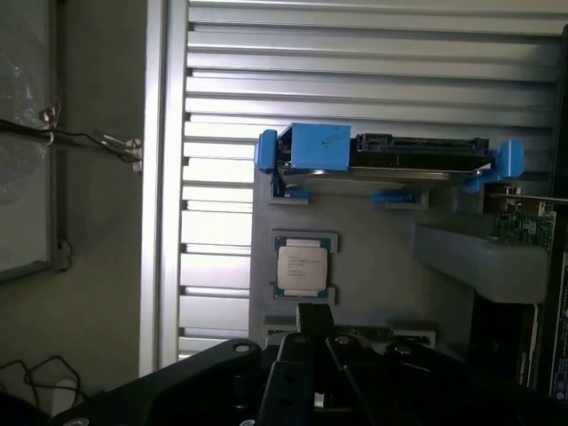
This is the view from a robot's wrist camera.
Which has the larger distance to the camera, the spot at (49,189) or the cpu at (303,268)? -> spot at (49,189)
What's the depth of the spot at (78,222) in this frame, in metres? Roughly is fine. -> 1.15
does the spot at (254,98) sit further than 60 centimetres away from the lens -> no
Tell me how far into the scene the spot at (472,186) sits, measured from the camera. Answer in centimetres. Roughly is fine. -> 18
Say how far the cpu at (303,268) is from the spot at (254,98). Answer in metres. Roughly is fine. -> 0.16
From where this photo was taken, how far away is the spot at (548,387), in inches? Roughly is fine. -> 12
